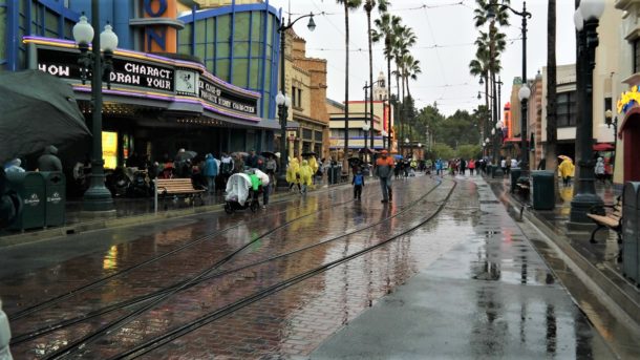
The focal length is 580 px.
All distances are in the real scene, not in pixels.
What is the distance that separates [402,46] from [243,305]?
221 ft

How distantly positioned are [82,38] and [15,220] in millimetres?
5396

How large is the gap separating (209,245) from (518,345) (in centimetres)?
736

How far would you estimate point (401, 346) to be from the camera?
5.15 metres

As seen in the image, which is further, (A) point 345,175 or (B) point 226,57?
(A) point 345,175

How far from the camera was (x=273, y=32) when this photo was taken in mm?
35594

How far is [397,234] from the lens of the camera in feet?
42.0

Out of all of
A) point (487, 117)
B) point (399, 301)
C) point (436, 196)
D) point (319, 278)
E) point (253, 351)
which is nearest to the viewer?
point (253, 351)

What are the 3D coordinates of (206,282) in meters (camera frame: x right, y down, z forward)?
(-1.54, 1.39, 7.89)

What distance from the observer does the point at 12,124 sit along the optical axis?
5379mm

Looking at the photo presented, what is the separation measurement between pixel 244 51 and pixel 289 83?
8.77 metres

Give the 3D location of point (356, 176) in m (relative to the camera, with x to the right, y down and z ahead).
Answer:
(1.44, -0.13, 23.25)

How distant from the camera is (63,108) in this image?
6.76 metres

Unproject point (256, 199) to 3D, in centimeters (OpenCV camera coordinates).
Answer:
(-203, 64, 1864)

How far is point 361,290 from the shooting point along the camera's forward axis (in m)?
7.44

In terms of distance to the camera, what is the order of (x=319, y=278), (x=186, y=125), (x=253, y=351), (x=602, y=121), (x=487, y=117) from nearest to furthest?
(x=253, y=351)
(x=319, y=278)
(x=186, y=125)
(x=602, y=121)
(x=487, y=117)

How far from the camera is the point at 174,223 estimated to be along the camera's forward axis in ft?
50.4

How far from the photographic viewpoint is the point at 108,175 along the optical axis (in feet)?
72.4

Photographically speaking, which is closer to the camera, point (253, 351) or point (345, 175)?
point (253, 351)

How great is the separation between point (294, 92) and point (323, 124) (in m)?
8.10

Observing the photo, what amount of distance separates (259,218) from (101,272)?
7.86 meters

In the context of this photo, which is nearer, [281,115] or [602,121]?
[281,115]

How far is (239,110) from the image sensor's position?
3073 centimetres
